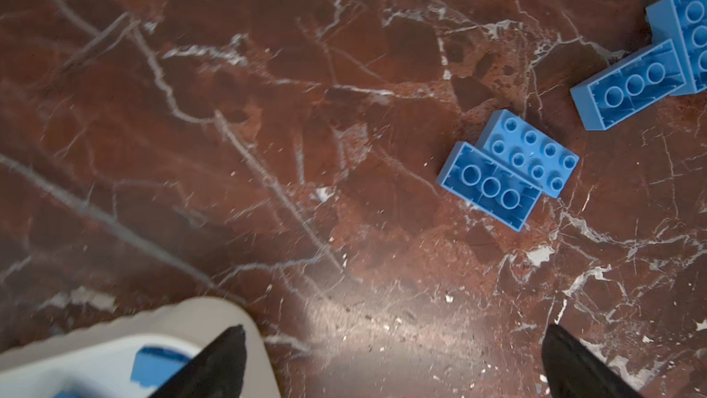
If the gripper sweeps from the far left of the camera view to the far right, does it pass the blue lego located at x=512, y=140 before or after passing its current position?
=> after
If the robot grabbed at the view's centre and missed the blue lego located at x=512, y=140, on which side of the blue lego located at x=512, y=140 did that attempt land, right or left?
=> left
